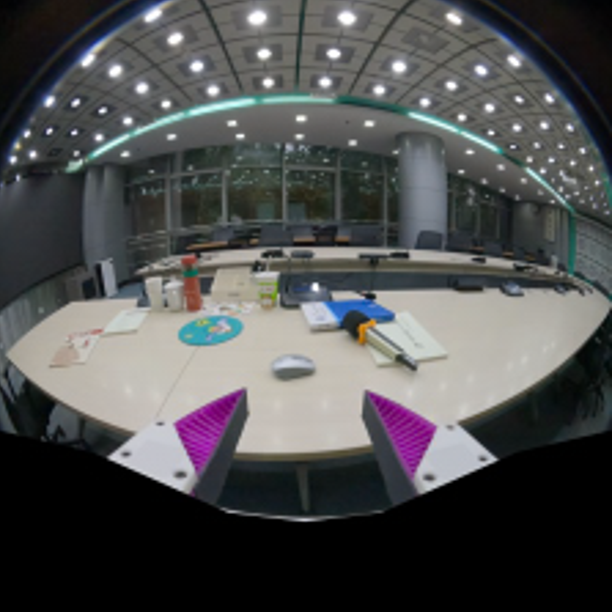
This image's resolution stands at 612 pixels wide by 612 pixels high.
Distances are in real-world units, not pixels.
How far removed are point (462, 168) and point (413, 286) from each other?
17.090 feet

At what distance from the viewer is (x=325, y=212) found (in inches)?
214.80

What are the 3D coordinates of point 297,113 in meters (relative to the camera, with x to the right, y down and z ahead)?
(-0.133, -3.196, 3.030)

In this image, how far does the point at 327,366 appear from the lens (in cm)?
56.1

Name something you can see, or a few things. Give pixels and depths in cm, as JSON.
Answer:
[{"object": "pale worktop", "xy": [465, 341], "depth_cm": 63.4}, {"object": "round teal disc", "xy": [212, 330], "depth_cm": 73.5}]

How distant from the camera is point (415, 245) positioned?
3.61m

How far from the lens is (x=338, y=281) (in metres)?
2.44

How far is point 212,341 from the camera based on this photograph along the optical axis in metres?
0.66

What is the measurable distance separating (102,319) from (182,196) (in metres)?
5.05

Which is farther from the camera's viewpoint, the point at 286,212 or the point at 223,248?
the point at 286,212

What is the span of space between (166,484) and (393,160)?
681.7cm

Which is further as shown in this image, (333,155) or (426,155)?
(333,155)

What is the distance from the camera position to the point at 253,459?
0.32 metres

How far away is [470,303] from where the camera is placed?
973 millimetres

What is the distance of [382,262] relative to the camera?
207.3 cm

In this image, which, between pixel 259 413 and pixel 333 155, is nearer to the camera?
pixel 259 413

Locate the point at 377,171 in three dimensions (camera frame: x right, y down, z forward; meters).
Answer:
(1.819, -3.414, 5.228)

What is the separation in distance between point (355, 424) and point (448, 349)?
1.306 feet
